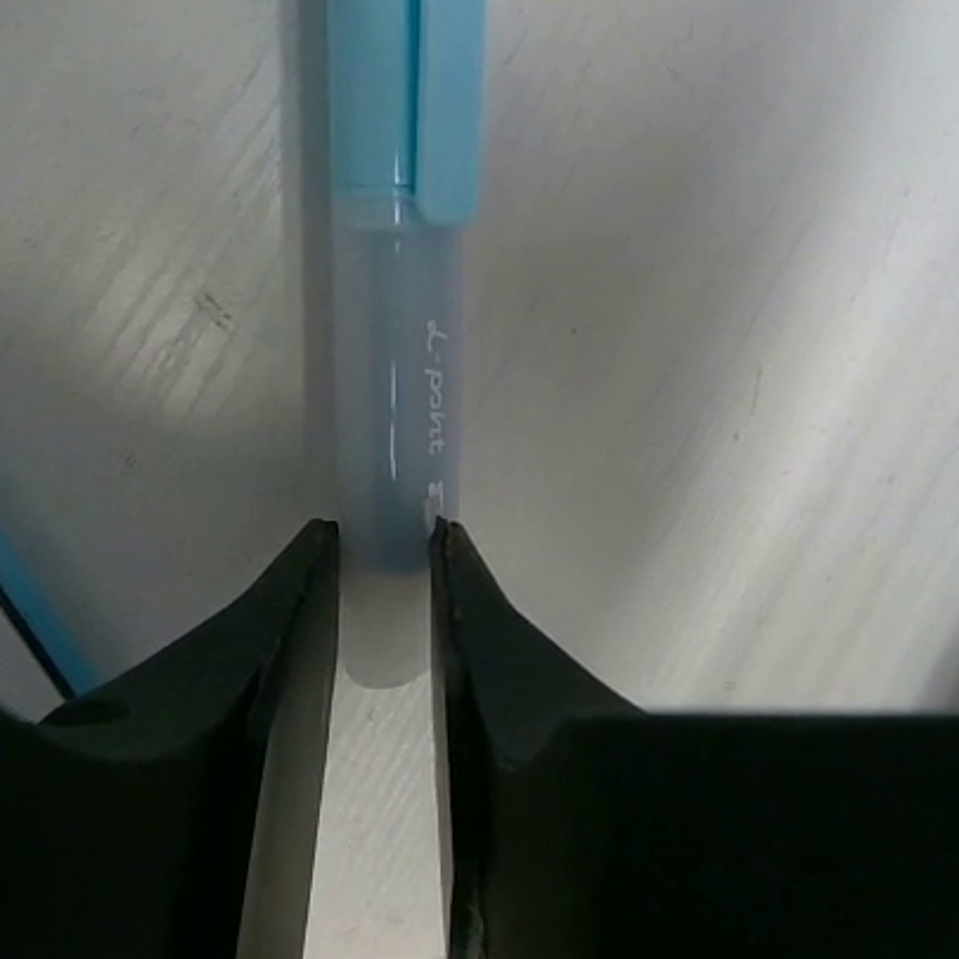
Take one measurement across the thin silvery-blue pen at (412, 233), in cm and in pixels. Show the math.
Real size ≈ 2.0 cm
Opposite edges: (335, 233), (460, 233)
Size in pixels = 460 − 335 = 125 px
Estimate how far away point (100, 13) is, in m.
0.123
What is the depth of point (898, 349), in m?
0.211
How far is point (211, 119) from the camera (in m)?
0.133
